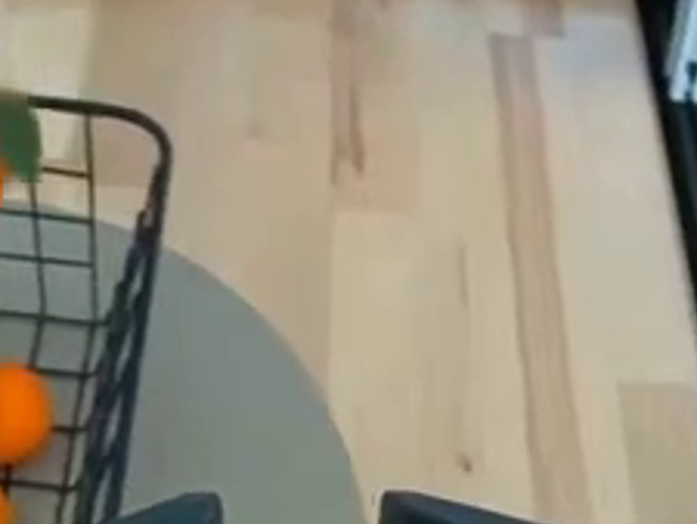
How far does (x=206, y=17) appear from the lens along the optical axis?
0.616 metres

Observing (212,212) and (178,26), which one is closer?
(212,212)

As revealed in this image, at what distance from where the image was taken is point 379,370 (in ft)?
1.623

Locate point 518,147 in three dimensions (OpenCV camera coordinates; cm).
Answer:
(9.3, -6.3, 59.6)

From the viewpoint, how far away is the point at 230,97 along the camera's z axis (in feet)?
1.906

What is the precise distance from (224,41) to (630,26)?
256mm

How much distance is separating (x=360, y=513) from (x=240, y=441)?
0.210ft

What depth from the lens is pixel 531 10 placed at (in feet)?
2.184

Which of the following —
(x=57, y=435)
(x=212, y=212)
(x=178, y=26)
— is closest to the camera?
(x=57, y=435)

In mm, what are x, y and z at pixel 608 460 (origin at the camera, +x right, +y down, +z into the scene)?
(121, 95, 488)

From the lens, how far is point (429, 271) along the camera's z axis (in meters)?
0.536

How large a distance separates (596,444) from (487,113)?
8.28 inches

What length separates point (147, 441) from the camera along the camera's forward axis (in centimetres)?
44.9

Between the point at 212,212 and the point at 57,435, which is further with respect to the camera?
the point at 212,212

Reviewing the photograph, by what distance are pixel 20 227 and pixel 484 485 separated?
264 mm

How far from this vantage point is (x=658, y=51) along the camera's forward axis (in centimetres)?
65.5

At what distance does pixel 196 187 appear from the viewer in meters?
0.540

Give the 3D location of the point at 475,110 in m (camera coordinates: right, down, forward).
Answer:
(0.070, -0.085, 0.607)

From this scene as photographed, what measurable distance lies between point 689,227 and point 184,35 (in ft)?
0.999

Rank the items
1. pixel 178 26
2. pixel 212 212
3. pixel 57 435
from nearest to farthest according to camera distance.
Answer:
pixel 57 435
pixel 212 212
pixel 178 26

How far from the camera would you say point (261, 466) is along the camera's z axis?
0.452 m

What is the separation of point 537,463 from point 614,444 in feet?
0.135
